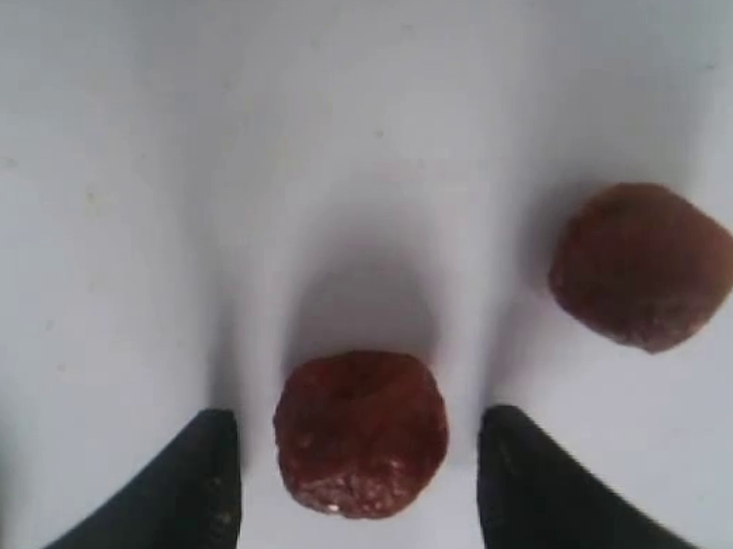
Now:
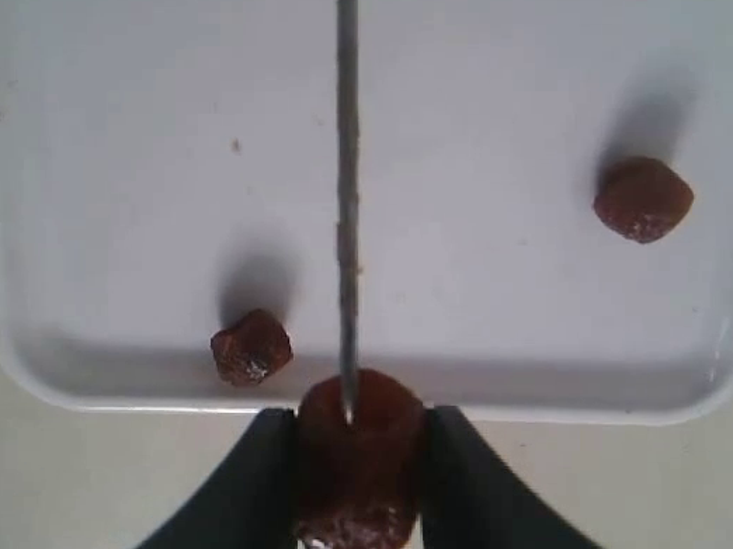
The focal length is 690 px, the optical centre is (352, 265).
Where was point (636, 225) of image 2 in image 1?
[637, 319]
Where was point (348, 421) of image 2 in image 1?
moved
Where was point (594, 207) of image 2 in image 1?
[551, 288]
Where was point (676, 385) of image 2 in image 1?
out of view
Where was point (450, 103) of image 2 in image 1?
[250, 110]
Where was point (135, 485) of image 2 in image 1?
out of view
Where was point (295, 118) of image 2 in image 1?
out of view
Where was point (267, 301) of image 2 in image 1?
out of view
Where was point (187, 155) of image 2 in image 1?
out of view
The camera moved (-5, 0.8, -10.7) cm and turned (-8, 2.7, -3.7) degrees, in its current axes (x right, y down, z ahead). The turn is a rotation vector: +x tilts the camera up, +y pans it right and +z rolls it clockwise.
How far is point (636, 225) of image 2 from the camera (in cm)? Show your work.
Match in image 1: (637, 319)
Lens distortion: small
With the camera's turn undone = (637, 319) rotated by (8, -2.7, 3.7) degrees = (598, 239)
Parallax in x = 598 − 636 = -38 px
Pixels from centre = 598 − 352 = 246 px
Depth = (focal length × move right − pixels from centre × move ahead) ÷ parallax = (690 × (-5) − 246 × (-10.7)) ÷ (-38) = (-3450 − (-2632.2)) ÷ (-38) = -817.8 ÷ (-38) = 21.5 cm
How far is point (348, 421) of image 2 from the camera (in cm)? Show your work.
Match in image 1: it moved, so can't triangulate
Estimated depth ≈ 10.7 cm
